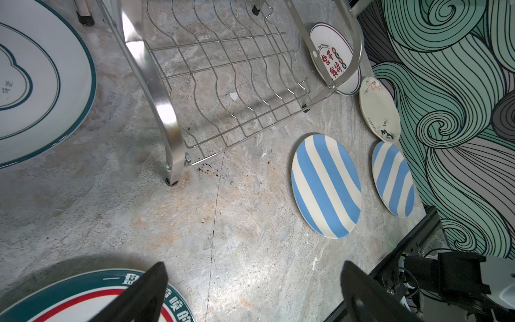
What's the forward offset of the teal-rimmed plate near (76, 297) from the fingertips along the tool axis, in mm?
41 mm
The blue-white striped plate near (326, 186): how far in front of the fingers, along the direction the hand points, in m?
0.260 m
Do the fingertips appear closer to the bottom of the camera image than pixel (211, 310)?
no
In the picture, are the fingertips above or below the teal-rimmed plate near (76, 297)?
above
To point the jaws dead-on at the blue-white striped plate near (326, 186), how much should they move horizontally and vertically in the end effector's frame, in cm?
right: 15.6 cm; down: 12.1 cm
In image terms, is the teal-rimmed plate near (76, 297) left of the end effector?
yes
